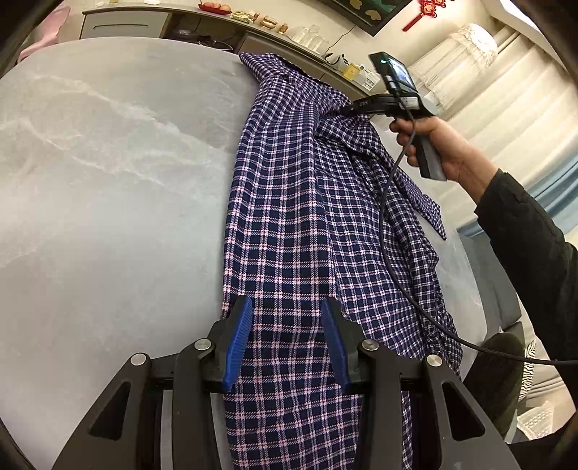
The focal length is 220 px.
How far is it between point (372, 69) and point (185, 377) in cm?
210.6

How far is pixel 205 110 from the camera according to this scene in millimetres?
206

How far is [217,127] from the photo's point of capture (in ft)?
0.661

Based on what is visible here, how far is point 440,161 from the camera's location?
244 millimetres

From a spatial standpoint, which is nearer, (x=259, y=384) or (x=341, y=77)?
(x=259, y=384)

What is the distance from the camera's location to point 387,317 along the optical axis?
199mm

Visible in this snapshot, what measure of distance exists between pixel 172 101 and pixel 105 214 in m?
0.159

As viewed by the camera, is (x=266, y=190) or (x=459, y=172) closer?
(x=266, y=190)

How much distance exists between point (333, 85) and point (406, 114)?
1.360 m

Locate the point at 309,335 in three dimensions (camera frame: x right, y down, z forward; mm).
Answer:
(16, 60, 142)

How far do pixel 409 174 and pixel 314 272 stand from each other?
19.58 inches

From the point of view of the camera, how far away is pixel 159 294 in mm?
113

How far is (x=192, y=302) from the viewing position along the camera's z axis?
0.121 meters

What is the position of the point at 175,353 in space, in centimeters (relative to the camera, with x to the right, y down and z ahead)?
(-6.1, 5.9, 10.3)

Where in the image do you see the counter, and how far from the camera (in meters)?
[108,181], 0.119 meters

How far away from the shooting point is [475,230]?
123.4 cm

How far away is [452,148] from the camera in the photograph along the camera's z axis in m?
0.217
